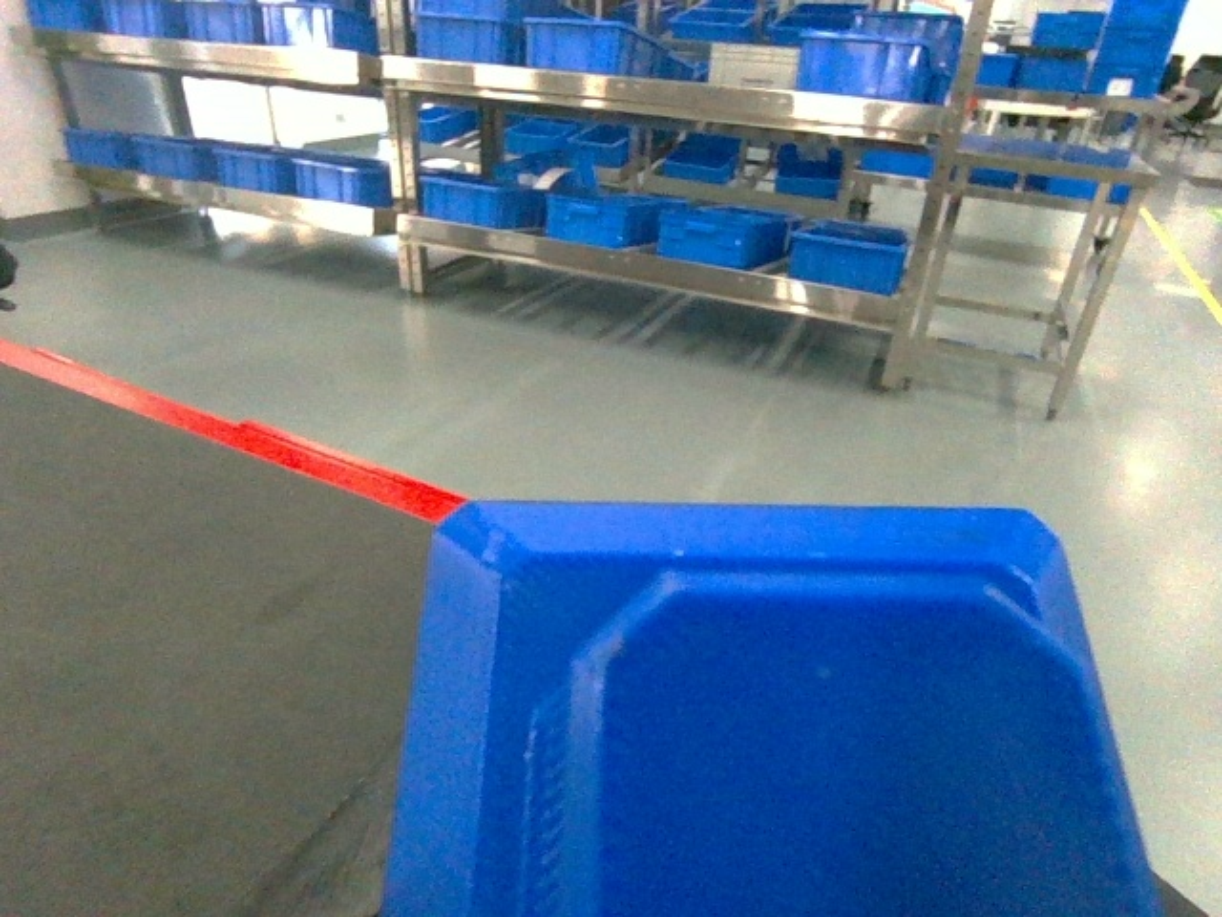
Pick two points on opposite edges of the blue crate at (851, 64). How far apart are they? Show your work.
Real size ≈ 37.5 cm
Edge pixels: (801, 60), (932, 73)
Size in pixels = √((932 - 801)² + (73 - 60)²) = 132 px
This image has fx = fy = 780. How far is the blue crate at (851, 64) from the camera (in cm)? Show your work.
Distance = focal length × real size / size in pixels = 780 × 37.5 / 132 = 221.6 cm
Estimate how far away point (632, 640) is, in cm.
6.3
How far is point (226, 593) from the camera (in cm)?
41.7
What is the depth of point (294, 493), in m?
0.507
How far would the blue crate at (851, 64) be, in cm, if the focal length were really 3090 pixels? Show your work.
Distance = focal length × real size / size in pixels = 3090 × 37.5 / 132 = 877.8 cm
